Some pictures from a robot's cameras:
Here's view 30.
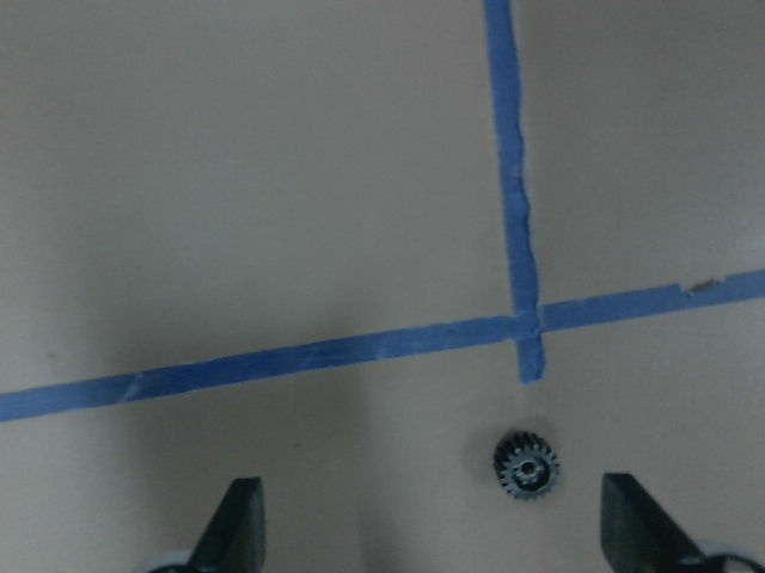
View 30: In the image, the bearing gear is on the right.
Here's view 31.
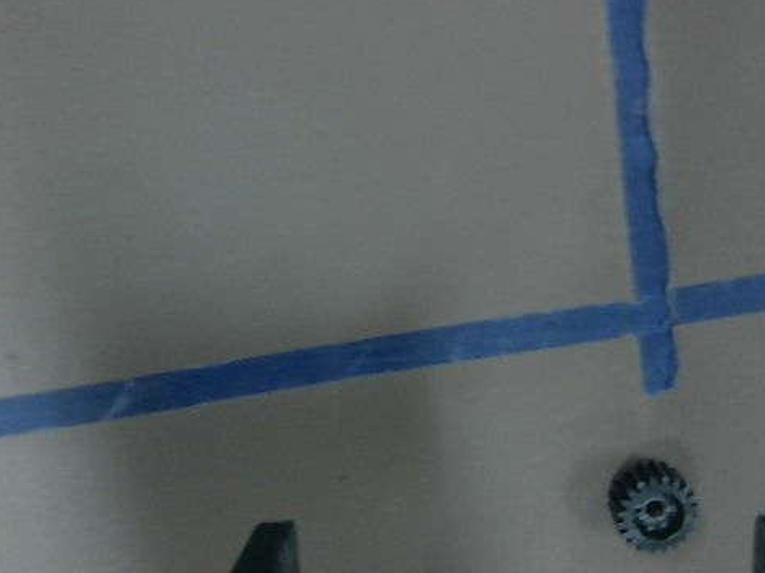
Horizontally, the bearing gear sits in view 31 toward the right.
